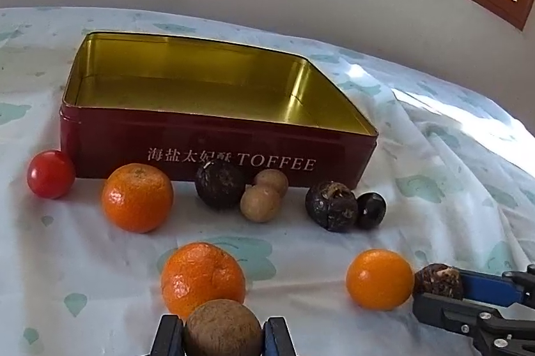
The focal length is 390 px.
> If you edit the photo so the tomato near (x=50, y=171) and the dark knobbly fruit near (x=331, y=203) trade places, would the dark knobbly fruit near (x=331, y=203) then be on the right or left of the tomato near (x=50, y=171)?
left
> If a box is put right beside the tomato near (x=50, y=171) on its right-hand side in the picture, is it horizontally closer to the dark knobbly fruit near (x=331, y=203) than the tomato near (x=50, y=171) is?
yes
